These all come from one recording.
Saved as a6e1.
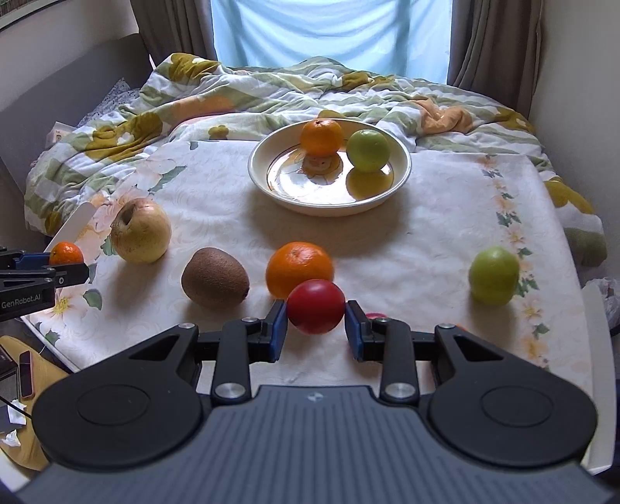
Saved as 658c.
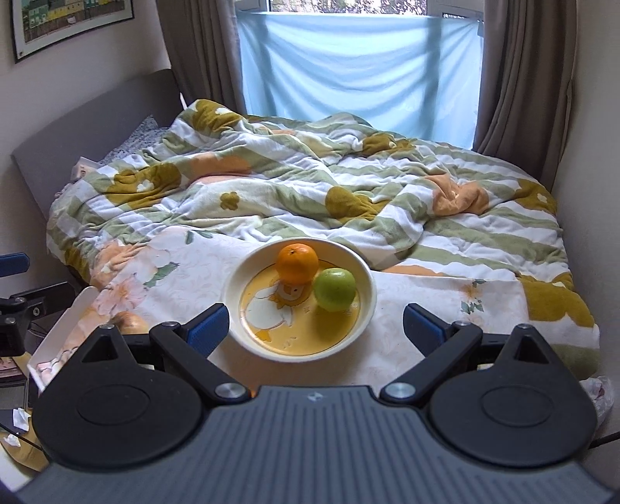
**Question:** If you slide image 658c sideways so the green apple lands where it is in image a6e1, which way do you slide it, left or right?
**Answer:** right

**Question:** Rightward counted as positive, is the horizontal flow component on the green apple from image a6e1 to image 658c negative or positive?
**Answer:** negative

